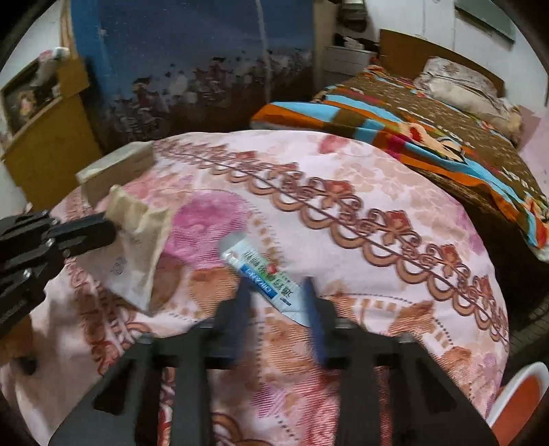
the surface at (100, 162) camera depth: 23.7 centimeters.
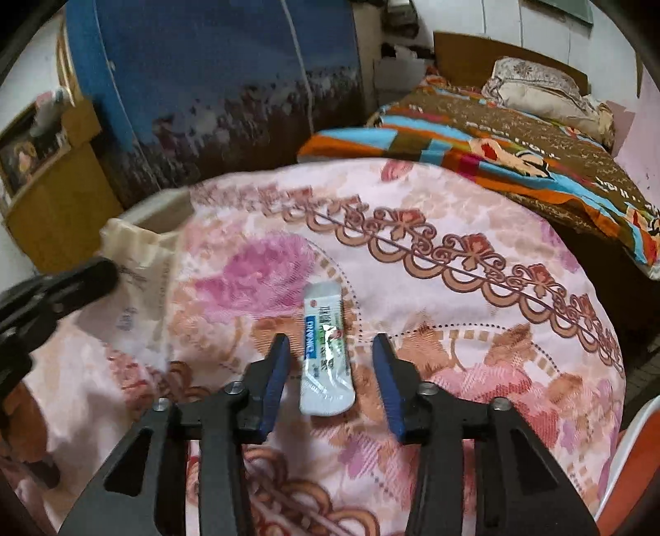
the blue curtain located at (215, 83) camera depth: 60.8 centimeters.
